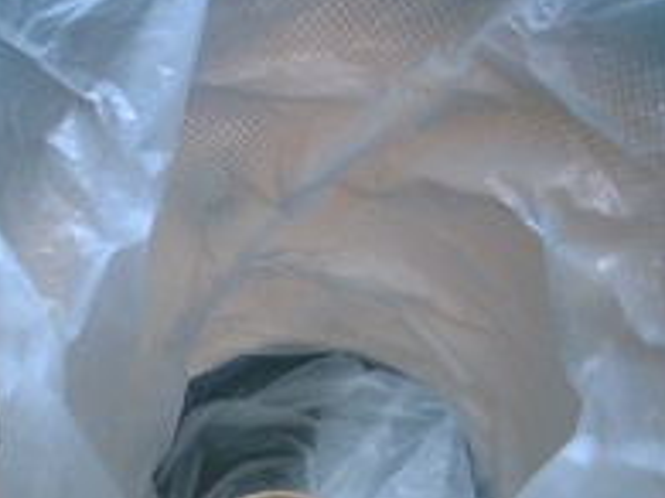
Q1. For this image, is the point at x=213, y=39 less than 530 millimetres away from the camera?
Options: Yes | No
A1. Yes

Q2. For this image, is the liner at x=472, y=220 less than 100 millimetres away from the camera?
Options: No | Yes
A2. No

Q3. For this image, is the point at x=427, y=93 less than 100 millimetres away from the camera?
Options: No | Yes
A3. No

Q4. For this image, is the point at x=526, y=151 less than 140 millimetres away from the camera?
Options: Yes | No
A4. No

